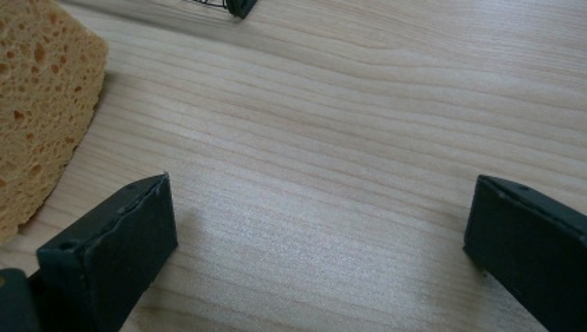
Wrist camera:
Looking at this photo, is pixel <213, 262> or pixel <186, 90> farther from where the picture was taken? pixel <186, 90>
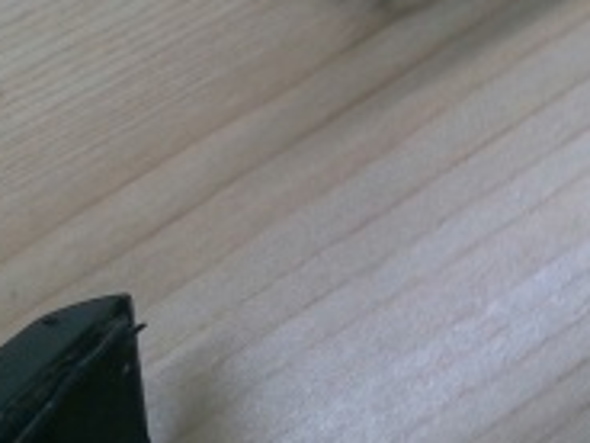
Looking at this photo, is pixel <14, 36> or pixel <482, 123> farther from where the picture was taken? pixel <14, 36>
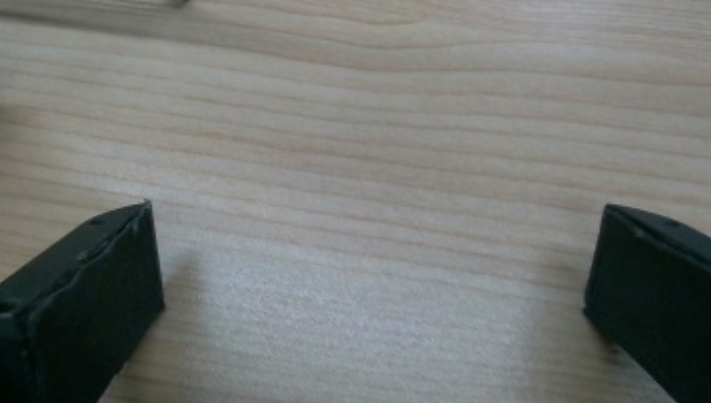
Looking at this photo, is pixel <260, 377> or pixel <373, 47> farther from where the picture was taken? pixel <373, 47>
